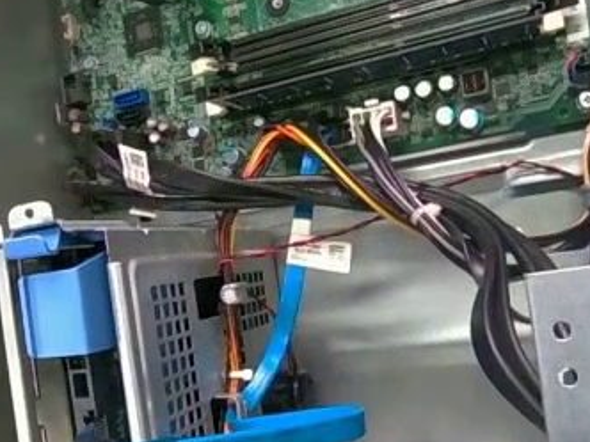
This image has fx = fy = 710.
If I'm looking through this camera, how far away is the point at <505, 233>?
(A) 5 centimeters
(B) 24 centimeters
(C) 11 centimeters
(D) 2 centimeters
B
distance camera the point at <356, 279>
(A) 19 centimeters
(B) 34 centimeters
B
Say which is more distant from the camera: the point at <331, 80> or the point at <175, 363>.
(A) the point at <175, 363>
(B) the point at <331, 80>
B
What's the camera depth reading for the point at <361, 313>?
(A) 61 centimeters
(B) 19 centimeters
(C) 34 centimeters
C
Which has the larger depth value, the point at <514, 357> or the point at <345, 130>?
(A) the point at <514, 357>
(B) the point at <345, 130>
B
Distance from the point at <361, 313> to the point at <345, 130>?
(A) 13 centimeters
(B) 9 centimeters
B
